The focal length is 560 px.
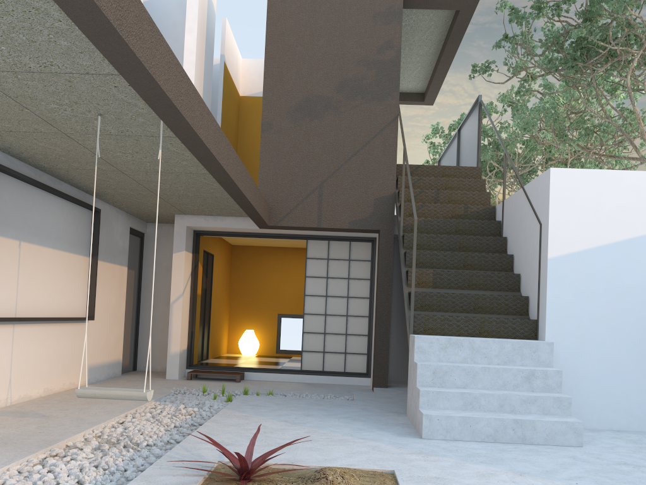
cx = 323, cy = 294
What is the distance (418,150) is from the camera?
63.3ft

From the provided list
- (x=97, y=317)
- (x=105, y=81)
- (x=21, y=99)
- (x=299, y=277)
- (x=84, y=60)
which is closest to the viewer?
(x=84, y=60)

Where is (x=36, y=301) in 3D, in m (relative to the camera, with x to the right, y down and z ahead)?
(-2.73, 0.06, 5.31)

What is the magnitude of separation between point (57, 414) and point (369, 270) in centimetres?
446

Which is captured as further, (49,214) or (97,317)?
(97,317)

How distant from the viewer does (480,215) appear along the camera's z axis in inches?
257

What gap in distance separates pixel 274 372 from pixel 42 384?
3.02 metres

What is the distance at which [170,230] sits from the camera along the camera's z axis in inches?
325

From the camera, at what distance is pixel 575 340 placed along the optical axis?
15.8 ft

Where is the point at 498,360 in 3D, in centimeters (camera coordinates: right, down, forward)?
(146, 54, 466)

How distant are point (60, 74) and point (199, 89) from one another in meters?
4.96

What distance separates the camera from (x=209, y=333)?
9035mm

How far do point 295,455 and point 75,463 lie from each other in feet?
4.26

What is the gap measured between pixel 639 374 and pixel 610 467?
64.4 inches

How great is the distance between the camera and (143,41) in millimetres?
2552

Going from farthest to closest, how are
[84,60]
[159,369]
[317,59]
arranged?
[159,369] > [317,59] > [84,60]

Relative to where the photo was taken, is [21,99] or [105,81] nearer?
[105,81]

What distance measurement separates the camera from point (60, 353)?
230 inches

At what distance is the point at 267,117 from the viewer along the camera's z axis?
7.13 m

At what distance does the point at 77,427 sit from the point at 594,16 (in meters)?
7.00

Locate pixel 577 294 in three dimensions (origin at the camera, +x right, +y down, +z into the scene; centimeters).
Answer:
(220, -1, 482)

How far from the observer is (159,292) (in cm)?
822

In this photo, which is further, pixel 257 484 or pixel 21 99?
pixel 21 99
